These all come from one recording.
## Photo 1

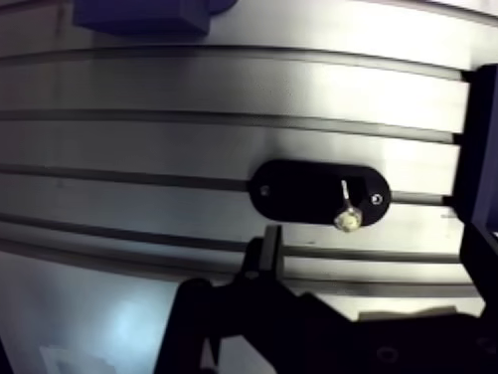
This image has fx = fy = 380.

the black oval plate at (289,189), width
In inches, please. Approximately 1.8 inches.
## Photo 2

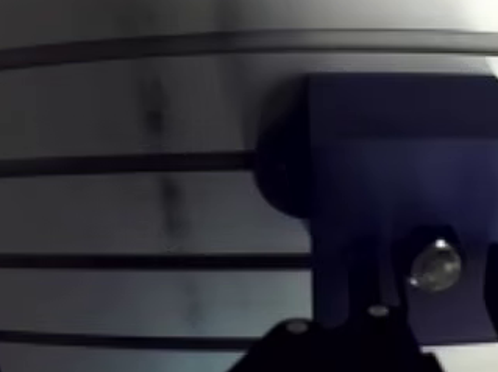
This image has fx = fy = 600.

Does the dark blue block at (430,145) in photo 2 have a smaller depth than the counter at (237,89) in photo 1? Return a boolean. True
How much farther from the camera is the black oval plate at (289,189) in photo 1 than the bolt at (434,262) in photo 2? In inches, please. 3.8 inches.
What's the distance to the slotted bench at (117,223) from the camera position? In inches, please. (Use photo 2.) Approximately 10.1 inches.
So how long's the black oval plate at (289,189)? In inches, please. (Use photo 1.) Approximately 4.2 inches.
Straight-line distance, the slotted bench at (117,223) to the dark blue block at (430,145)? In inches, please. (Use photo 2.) Approximately 6.0 inches.
